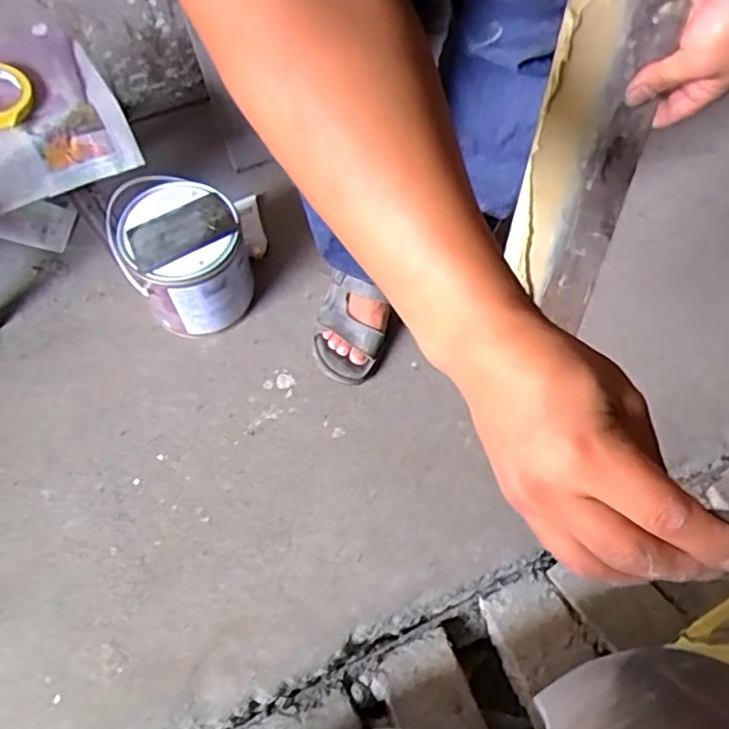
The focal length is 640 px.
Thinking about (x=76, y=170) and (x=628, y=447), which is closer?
(x=628, y=447)

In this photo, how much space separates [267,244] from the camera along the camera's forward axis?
0.99m

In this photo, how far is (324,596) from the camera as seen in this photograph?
2.610 ft

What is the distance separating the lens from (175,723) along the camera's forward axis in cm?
74.6

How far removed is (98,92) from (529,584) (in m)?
0.83

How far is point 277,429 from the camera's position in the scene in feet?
2.86

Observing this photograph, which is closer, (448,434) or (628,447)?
(628,447)

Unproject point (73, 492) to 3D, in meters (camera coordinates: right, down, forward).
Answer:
(-0.387, 0.170, 0.844)

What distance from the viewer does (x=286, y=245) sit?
3.272 ft

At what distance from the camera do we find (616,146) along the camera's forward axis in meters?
0.49

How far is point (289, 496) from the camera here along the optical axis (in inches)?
33.08

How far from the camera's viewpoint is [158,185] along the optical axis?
2.731ft

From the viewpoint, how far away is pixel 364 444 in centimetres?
88.1

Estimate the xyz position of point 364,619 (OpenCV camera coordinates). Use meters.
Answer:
(0.001, 0.318, 0.792)

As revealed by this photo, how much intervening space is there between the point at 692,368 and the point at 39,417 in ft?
3.12

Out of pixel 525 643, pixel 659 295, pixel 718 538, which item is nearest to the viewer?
pixel 718 538

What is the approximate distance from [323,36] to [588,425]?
195 mm

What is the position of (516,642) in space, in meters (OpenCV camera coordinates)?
(0.200, 0.364, 0.833)

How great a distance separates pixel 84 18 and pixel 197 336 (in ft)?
1.63

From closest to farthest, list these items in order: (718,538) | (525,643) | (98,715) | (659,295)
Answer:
(718,538)
(98,715)
(525,643)
(659,295)

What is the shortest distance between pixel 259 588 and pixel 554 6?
722 millimetres

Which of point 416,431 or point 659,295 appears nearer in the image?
point 416,431

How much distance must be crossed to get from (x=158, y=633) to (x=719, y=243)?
1033 mm
